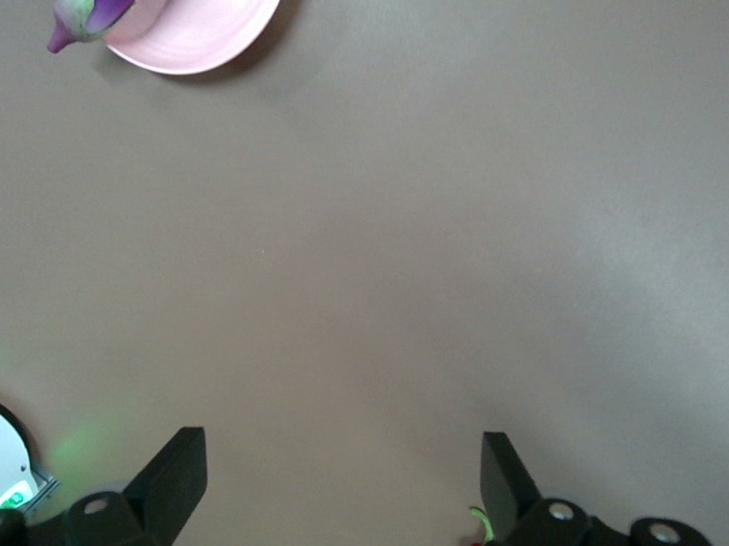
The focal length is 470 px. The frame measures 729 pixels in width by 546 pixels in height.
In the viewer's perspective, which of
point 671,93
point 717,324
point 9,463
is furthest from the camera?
point 9,463

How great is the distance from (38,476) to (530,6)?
0.741m

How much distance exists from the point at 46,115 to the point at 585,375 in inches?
21.46

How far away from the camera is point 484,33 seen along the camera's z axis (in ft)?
1.137

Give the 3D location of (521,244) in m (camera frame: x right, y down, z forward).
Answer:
(0.132, -0.024, 0.390)

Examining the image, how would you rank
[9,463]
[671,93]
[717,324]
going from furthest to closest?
[9,463]
[717,324]
[671,93]

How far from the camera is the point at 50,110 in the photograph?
1.413 ft

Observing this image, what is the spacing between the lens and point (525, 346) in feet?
1.371

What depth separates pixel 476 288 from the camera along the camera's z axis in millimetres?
409

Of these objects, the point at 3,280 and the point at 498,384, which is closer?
the point at 498,384

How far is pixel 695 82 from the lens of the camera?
0.331 meters

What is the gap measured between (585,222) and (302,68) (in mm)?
260

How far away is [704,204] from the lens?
1.163 feet

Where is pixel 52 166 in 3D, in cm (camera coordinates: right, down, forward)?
(-29.6, -10.1, 44.8)

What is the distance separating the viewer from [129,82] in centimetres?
40.8

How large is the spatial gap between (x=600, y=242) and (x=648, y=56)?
0.139 meters

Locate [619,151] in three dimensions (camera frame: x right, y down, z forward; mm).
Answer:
(195, -93, 354)

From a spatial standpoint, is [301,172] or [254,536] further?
[254,536]

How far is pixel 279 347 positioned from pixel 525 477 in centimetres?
37.1

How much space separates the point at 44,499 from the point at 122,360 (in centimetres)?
26.3

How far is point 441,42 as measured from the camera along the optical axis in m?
0.354

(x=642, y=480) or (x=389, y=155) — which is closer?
(x=389, y=155)

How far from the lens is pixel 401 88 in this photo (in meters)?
0.369
